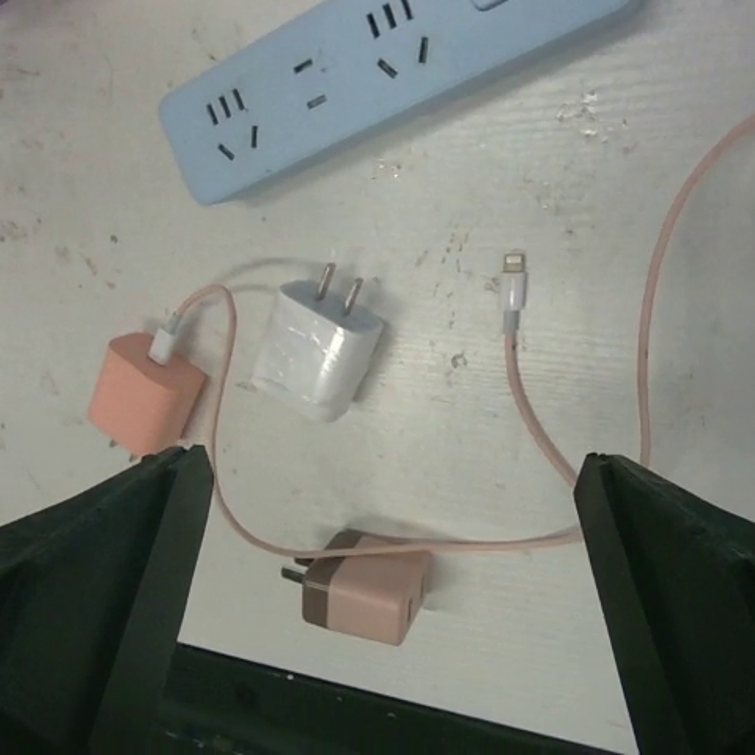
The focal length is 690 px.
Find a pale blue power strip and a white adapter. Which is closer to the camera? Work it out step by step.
Pale blue power strip: pixel (367, 58), depth ≈ 22.5 cm
White adapter: pixel (324, 331), depth ≈ 26.3 cm
Comparison: 22.5 < 26.3
Closer: pale blue power strip
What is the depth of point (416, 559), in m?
0.30
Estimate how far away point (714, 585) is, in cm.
8.5
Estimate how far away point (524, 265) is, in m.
0.26
